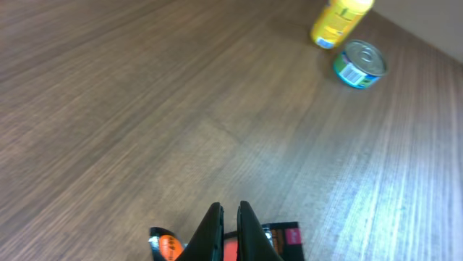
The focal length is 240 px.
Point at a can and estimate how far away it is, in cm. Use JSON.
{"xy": [359, 65], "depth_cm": 35.1}
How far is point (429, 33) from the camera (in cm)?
49.9
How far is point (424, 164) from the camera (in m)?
0.326
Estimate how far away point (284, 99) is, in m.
0.317
